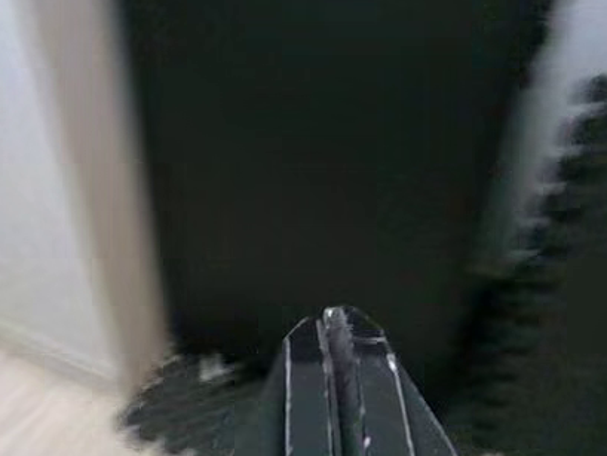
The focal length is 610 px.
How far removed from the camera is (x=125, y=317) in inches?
36.45

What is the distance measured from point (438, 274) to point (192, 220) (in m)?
0.347

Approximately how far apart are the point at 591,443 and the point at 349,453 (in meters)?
1.002

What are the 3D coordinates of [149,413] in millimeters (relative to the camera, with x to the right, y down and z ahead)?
(-256, 308, 1001)

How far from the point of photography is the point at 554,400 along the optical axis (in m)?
0.901

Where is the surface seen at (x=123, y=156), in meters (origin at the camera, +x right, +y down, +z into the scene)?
(-0.245, -0.096, 0.826)

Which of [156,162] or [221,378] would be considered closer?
[156,162]

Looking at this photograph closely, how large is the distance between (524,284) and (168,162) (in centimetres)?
50.9

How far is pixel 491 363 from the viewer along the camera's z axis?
906 millimetres

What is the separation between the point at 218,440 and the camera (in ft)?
3.137

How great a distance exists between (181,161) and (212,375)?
0.406 metres

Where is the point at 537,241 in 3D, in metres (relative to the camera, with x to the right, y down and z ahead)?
(0.308, 0.018, 0.812)

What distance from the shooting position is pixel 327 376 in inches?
3.41

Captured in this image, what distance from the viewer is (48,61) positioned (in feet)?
2.259

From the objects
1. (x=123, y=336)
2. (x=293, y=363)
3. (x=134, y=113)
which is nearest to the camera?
(x=293, y=363)

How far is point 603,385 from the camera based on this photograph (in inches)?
33.77

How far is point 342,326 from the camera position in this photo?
0.316ft

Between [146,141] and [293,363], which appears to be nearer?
[293,363]

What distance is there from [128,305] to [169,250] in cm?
10.9

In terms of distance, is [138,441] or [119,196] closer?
[119,196]

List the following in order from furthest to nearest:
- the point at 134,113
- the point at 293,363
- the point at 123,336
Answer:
the point at 123,336, the point at 134,113, the point at 293,363

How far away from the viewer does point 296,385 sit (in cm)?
8.6
